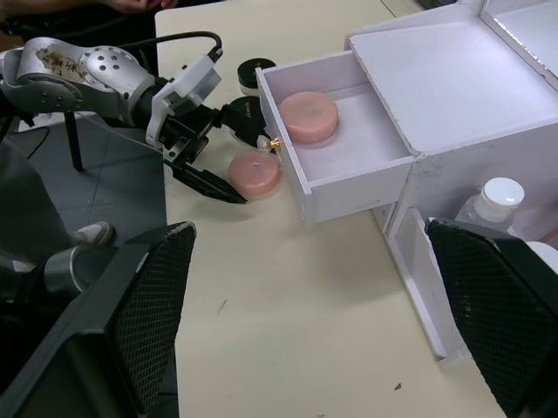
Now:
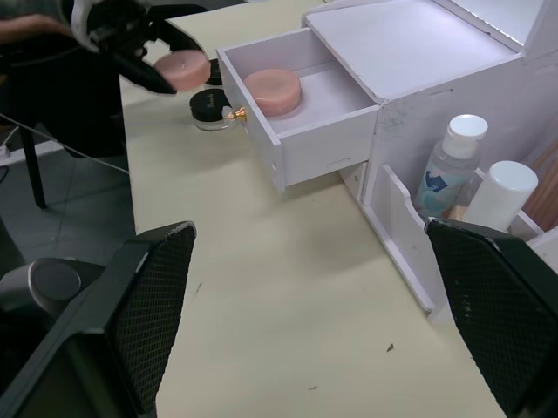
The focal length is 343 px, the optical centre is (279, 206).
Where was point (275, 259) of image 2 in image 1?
[296, 284]
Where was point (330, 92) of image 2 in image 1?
[366, 121]
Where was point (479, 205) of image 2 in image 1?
hidden
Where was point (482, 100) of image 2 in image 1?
[524, 154]
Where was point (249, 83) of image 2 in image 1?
[285, 108]
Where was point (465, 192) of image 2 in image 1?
hidden
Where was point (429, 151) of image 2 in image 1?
[461, 201]
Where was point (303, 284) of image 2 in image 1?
[321, 312]
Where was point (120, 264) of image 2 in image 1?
on the gripper
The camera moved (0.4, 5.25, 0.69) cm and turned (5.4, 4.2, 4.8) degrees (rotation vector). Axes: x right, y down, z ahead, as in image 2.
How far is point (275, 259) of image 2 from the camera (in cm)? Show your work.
Same point in image 1: (296, 284)
Lens distortion: small
Corrected for the turn = (296, 284) rotated by (-5.4, -4.2, -4.8) degrees = (279, 318)
Shift in y = 318 − 259 = 59 px
Pixels from centre = 318 − 206 = 112 px
Depth = (focal length × move down − pixels from centre × move ahead) / shift = (343 × 5.25 − 112 × 0.69) / 59 = (1800.75 − 77.28) / 59 = 1723.47 / 59 = 29.2 cm
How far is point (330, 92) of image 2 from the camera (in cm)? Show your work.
Same point in image 1: (366, 121)
Lens distortion: small
Corrected for the turn = (366, 121) rotated by (-5.4, -4.2, -4.8) degrees = (333, 150)
Shift in y = 150 − 92 = 58 px
Pixels from centre = 150 − 206 = -56 px
Depth = (focal length × move down − pixels from centre × move ahead) / shift = (343 × 5.25 − (-56) × 0.69) / 58 = (1800.75 − (-38.64)) / 58 = 1839.39 / 58 = 31.7 cm
